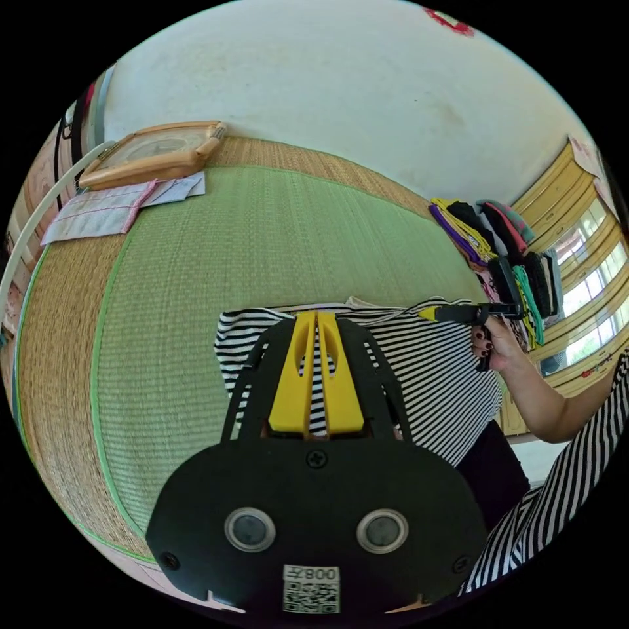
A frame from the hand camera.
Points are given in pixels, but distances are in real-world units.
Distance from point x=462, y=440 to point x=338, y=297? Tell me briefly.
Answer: Somewhere around 49.9 cm.
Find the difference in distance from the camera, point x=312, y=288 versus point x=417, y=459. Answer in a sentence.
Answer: Depth difference is 31.8 cm.
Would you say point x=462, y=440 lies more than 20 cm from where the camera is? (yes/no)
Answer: yes
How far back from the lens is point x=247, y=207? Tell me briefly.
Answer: Depth: 39.4 cm.
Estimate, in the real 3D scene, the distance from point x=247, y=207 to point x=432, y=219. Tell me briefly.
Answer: roughly 110.2 cm
